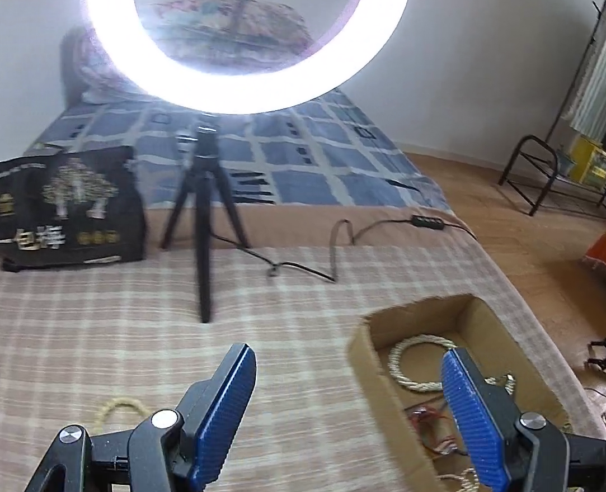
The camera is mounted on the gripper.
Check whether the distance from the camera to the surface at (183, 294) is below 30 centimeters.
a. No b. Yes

a. No

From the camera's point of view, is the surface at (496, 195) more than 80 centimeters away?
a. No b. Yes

b. Yes

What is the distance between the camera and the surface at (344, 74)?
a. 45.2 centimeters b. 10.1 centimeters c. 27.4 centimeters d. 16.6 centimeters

c. 27.4 centimeters

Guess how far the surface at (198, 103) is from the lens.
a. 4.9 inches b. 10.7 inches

b. 10.7 inches

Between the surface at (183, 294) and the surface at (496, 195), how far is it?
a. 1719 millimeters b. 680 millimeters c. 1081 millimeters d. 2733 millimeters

a. 1719 millimeters

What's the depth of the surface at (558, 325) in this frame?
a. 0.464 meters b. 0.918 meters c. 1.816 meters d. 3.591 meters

b. 0.918 meters

